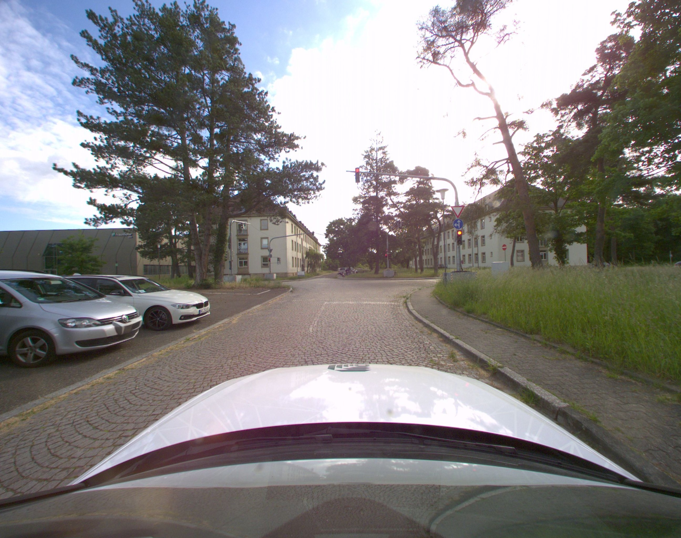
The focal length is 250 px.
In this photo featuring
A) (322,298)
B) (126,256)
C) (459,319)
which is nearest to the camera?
(459,319)

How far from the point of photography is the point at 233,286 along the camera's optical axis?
20.1 m

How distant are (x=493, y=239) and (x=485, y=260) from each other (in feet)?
16.9

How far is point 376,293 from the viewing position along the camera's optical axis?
15.4 m

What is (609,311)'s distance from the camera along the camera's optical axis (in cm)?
406

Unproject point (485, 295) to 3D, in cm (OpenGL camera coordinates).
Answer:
(436, -85, -792)

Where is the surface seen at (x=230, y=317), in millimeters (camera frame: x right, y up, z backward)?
(-3971, -1717, -8817)

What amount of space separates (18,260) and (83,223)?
56.0 metres

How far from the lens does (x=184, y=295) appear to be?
24.6 feet

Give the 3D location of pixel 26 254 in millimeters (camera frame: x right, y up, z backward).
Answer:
(-60041, 2387, -47935)

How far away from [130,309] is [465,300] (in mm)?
9044

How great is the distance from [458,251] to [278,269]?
45.4 metres

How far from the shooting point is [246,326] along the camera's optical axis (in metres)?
7.13

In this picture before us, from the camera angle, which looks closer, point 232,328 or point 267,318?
point 232,328

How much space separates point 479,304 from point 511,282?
3.71ft

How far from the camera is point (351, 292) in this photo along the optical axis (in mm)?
16037

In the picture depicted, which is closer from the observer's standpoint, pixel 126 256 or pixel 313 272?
pixel 126 256

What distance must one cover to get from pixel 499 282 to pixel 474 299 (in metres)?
0.85

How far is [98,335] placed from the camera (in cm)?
463

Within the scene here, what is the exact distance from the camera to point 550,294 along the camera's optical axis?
5.71 m

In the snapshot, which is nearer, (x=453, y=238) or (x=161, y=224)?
(x=161, y=224)

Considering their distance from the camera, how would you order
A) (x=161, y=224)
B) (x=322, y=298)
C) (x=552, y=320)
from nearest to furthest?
(x=552, y=320) < (x=322, y=298) < (x=161, y=224)

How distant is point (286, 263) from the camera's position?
47.9 m
